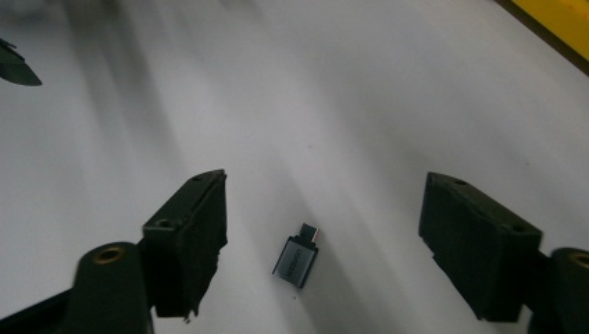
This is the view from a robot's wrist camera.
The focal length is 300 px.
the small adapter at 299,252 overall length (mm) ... 25
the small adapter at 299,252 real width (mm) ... 13
